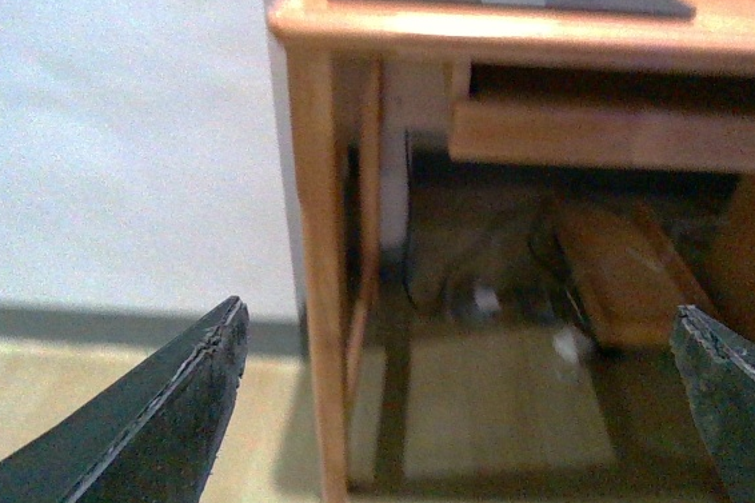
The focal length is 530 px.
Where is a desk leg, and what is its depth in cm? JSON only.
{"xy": [319, 148], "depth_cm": 46.2}
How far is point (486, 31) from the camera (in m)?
0.386
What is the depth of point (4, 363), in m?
1.017
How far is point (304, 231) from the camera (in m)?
0.517
